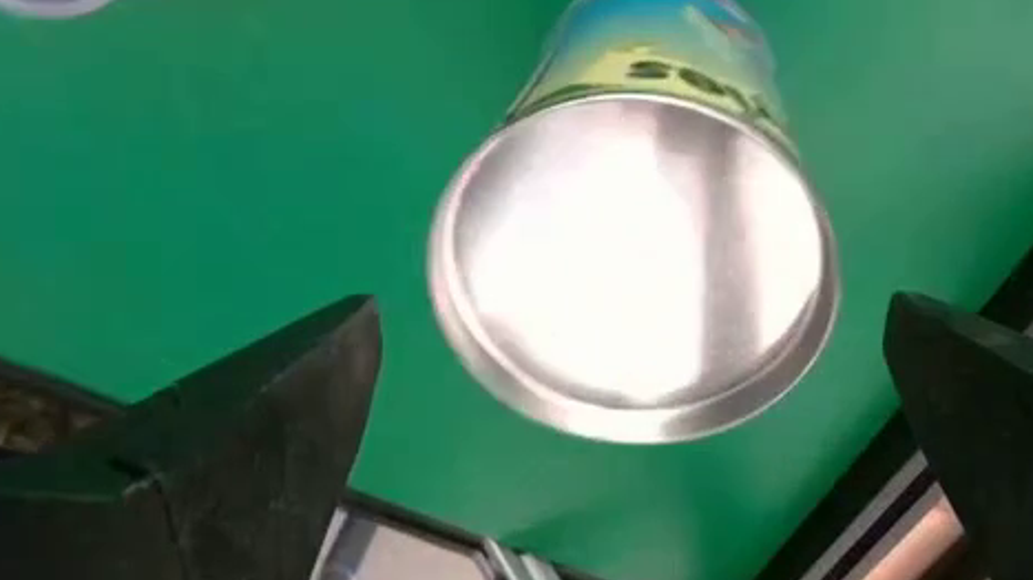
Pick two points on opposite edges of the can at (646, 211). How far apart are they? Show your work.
Real size ≈ 7.9 cm
Edge pixels: (431, 287), (796, 160)
Apparent size = √((796 - 431)² + (287 - 160)²) = 386 px
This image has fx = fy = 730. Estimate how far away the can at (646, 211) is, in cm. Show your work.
Distance from the camera = focal length · real size / apparent size = 730 · 7.9 / 386 = 14.9 cm
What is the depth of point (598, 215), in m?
0.150
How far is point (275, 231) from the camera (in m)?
0.293
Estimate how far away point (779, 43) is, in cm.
21.7
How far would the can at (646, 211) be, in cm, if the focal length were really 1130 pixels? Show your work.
Distance from the camera = focal length · real size / apparent size = 1130 · 7.9 / 386 = 23.1 cm
